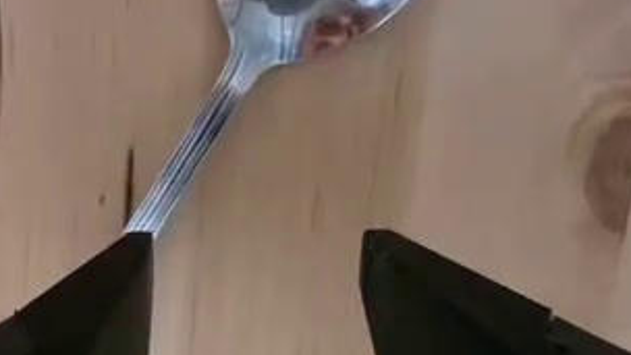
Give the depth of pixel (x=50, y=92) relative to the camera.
Pixel (x=50, y=92) sits about 126 mm away.
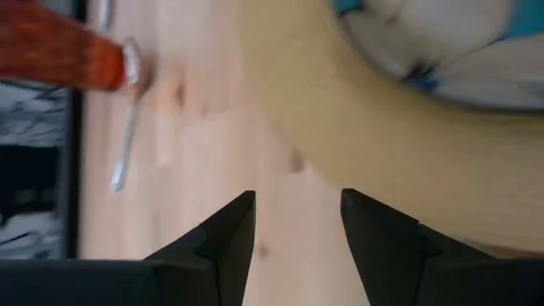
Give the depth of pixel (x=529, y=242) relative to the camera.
Pixel (x=529, y=242) sits about 126 mm away.
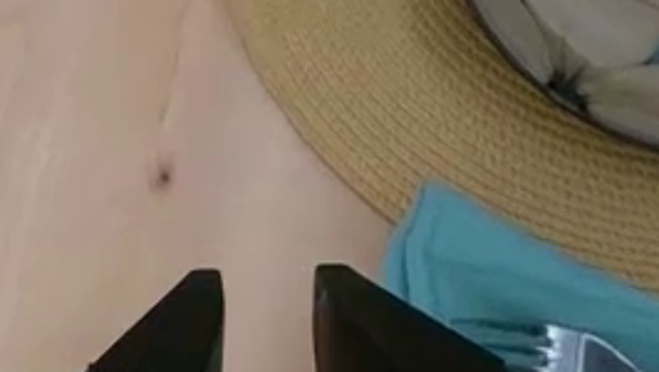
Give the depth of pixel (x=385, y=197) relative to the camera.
Pixel (x=385, y=197) sits about 313 mm away.
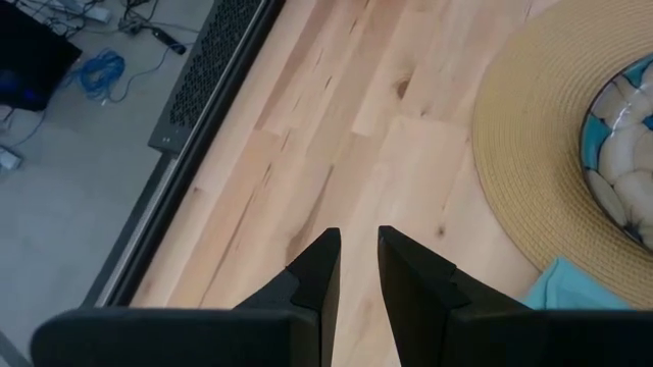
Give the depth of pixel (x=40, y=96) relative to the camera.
Pixel (x=40, y=96) sits about 1941 mm away.
